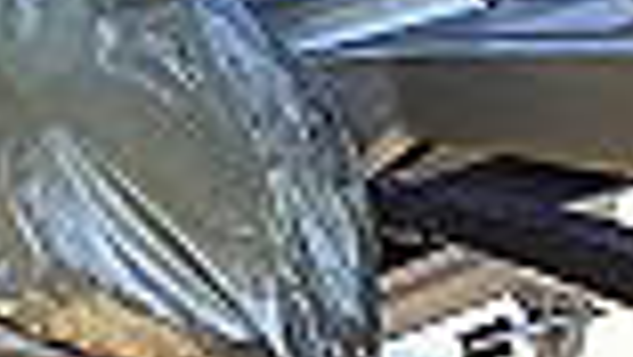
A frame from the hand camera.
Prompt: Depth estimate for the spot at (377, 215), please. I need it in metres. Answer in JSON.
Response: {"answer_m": 0.293}

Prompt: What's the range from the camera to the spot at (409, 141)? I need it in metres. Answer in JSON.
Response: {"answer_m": 0.264}

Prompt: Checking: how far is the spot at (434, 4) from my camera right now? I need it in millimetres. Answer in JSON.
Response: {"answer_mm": 385}

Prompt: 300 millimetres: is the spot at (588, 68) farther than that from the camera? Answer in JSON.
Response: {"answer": false}

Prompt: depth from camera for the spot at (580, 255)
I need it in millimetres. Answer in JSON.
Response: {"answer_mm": 225}

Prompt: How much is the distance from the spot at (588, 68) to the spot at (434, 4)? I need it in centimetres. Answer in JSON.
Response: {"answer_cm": 20.5}

